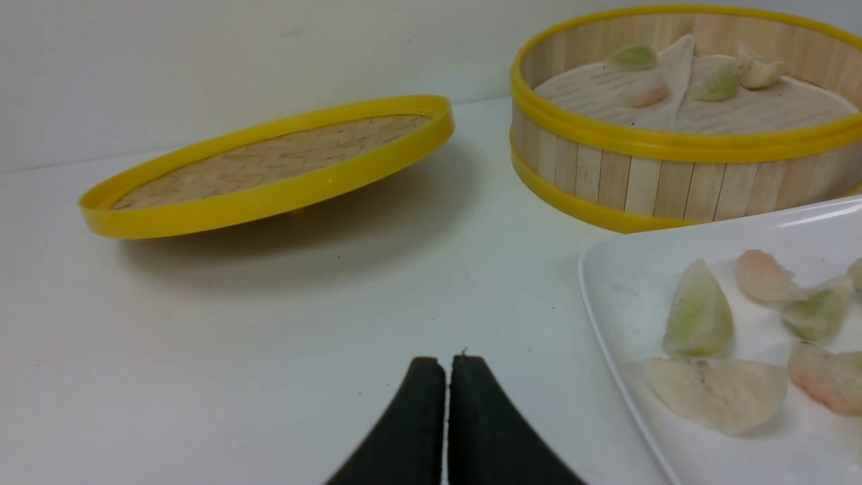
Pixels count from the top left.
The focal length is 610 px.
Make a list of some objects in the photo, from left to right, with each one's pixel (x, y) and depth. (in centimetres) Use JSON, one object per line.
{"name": "yellow bamboo steamer lid", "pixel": [289, 164], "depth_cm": 51.0}
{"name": "bamboo steamer basket", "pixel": [621, 178], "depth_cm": 40.2}
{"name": "white plate", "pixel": [627, 283], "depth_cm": 36.2}
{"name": "green dumpling", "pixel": [636, 56], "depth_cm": 57.1}
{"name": "green dumpling", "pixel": [723, 85], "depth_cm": 52.0}
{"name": "white dumpling", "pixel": [731, 397], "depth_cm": 28.2}
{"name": "white dumpling", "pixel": [753, 72], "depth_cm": 53.3}
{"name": "white dumpling", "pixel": [758, 275], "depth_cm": 34.9}

